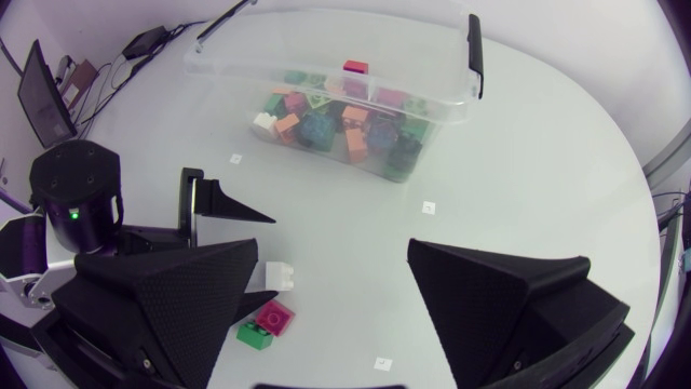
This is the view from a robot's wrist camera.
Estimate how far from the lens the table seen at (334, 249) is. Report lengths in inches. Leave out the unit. 11.0
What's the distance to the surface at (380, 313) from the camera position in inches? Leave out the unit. 9.5
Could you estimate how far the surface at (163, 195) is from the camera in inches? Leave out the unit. 13.5
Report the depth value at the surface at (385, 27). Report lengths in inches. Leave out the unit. 10.5
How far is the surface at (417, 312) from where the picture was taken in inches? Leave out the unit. 9.3
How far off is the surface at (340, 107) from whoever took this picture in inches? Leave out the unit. 8.2
